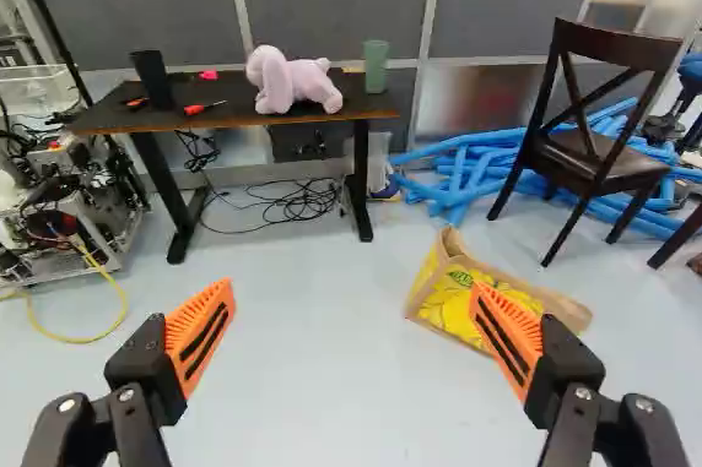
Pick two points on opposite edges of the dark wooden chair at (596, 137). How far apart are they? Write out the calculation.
True span ≈ 81.2 cm
Edge pixels: (558, 251), (632, 35)
Span in pixels = √((632 − 558)² + (251 − 35)²) = 228 px
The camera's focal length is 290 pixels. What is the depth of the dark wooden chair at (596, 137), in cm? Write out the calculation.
Distance from the camera = focal length × true span ÷ span in pixels = 290 × 81.2 ÷ 228 = 103.3 cm
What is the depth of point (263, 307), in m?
1.165
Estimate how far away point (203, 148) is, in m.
1.484
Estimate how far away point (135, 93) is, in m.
1.107
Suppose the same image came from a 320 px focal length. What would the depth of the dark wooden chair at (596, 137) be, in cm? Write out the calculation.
Distance from the camera = focal length × true span ÷ span in pixels = 320 × 81.2 ÷ 228 = 114.0 cm
